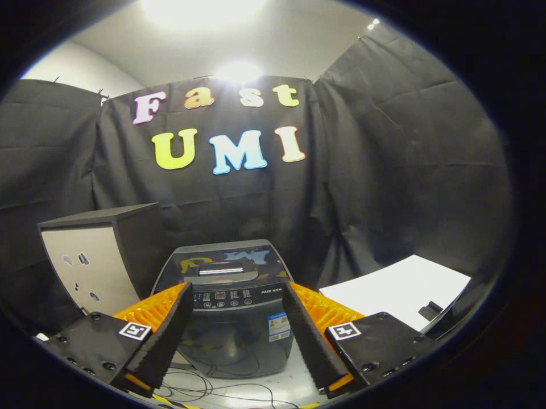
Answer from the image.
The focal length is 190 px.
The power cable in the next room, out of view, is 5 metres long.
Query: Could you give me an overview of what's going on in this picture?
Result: A gripper with black and orange fingers faces a dark, glossy appliance with a control panel, which looks like a small top-loading washing machine. Black fabric hangs behind it, with colourful letters spelling "Fast UMI". A dark cabinet with a pale front stands on the left, and a white surface is on the right.
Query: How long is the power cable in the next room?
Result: The power cable in the next room is 5 metres long.
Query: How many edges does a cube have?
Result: Twelve edges
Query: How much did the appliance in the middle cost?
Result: The photo doesn't show a readable price, so I can't tell what it cost.
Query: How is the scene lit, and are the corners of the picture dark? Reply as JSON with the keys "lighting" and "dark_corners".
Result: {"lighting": "bright overhead light", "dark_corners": true}
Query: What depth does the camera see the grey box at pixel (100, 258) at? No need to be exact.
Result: Roughly 306 millimetres.
